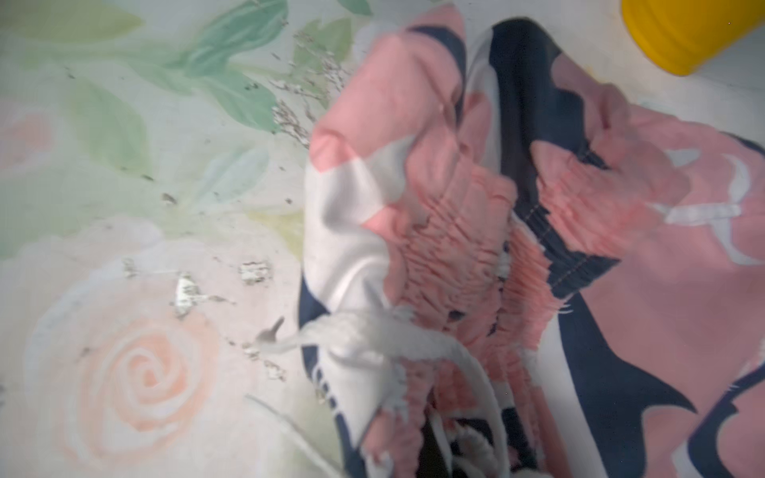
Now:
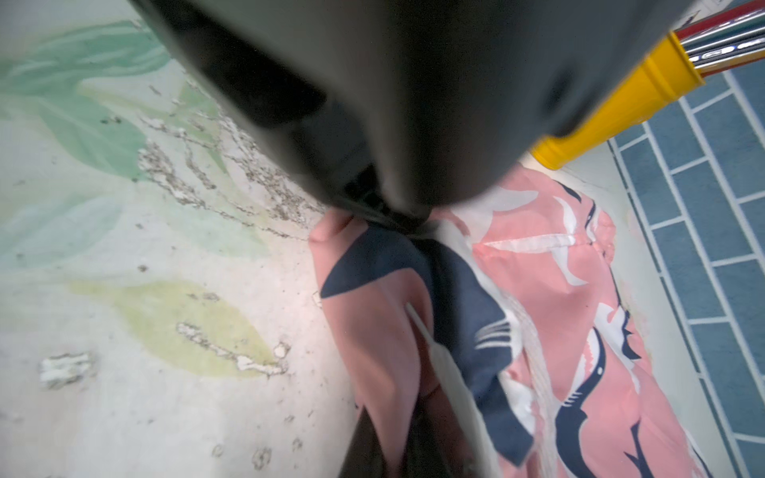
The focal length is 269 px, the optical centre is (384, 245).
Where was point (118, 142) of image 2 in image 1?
[259, 103]
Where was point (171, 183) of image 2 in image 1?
[297, 132]
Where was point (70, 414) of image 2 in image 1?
[261, 302]
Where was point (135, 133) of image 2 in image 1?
[268, 94]
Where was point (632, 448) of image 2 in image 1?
out of view
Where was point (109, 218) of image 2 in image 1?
[262, 164]
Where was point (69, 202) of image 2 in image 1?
[236, 153]
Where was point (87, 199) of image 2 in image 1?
[246, 150]
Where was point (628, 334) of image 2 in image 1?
out of view
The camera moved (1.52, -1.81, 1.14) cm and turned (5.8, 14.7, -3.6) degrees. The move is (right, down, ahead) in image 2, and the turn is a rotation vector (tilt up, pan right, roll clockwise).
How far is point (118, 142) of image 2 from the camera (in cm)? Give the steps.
Same point in image 1: (259, 103)
Lens distortion: small, but non-square pixels can throw off triangulation
Depth ≈ 10.3 cm
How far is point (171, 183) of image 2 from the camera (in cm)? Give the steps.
Same point in image 1: (297, 132)
Lens distortion: small
With the camera's turn undone = (297, 132) rotated by (-5.8, -14.7, 3.6) degrees = (225, 144)
Parallax in x = 225 − 171 = 54 px
Pixels from centre = 225 − 384 = -159 px
Depth = (focal length × move right − pixels from centre × move ahead) ÷ parallax = (269 × 1.52 − (-159) × 1.14) ÷ 54 = (408.88 − (-181.26)) ÷ 54 = 590.14 ÷ 54 = 10.9 cm
